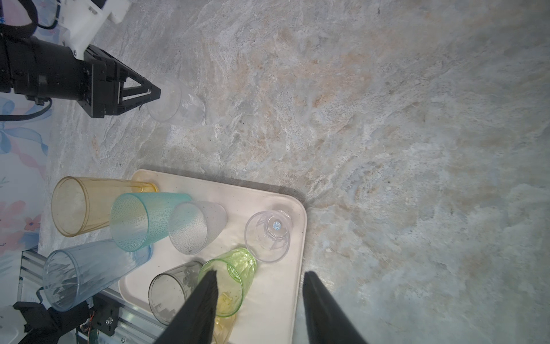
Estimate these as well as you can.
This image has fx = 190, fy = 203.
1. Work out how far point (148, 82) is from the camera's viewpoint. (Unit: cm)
Roughly 30.8 cm
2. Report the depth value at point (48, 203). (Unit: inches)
Roughly 21.6 in
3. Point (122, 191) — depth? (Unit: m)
Roughly 0.334 m
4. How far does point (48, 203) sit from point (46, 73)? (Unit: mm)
Roughly 530 mm
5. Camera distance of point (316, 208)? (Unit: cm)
Roughly 31.3 cm
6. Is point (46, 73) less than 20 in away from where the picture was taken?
Yes
